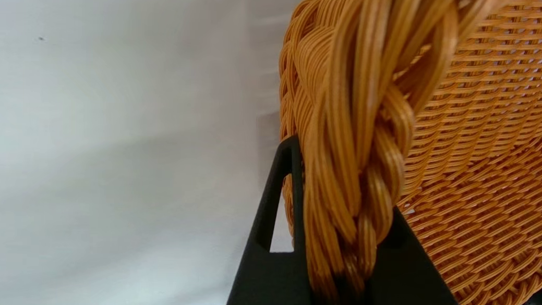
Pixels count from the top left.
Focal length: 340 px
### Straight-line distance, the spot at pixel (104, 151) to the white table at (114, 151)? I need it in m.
I get 0.004 meters.

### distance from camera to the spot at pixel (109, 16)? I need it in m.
It's about 0.121 meters away.

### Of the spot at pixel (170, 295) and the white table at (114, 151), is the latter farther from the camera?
no

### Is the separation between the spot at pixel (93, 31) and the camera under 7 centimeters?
no

